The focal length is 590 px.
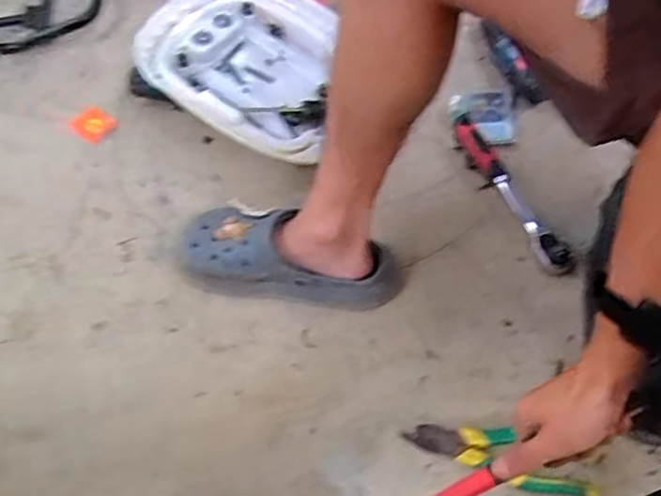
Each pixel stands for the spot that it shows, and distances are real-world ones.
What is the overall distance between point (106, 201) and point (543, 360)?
0.606 metres

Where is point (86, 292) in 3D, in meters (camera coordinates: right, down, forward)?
(-0.311, 0.057, 0.747)

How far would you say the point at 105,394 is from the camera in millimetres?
678

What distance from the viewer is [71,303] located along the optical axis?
740mm

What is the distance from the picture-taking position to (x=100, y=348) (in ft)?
2.315

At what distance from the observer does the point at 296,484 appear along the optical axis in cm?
61.5

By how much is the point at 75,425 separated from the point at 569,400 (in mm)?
528

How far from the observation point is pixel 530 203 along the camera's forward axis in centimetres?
75.8

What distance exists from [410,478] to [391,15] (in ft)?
1.475

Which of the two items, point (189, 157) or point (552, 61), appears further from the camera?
point (189, 157)

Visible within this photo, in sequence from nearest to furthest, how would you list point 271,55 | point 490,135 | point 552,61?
point 552,61, point 490,135, point 271,55

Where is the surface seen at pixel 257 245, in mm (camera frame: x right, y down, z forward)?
(-84, -3, 673)

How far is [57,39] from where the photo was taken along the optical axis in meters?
0.977

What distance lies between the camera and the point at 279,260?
26.52 inches

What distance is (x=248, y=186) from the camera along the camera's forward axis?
81.2 cm

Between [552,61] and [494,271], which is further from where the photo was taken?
[494,271]

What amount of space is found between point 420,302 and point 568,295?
6.85 inches

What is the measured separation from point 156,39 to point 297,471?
0.627m

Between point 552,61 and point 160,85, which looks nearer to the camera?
point 552,61

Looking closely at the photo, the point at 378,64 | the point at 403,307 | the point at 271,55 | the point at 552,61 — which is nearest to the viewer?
the point at 552,61

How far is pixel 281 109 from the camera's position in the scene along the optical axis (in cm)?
83.1

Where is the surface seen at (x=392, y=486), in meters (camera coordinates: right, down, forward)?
(0.065, 0.246, 0.605)

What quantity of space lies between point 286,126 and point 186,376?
36.3 centimetres
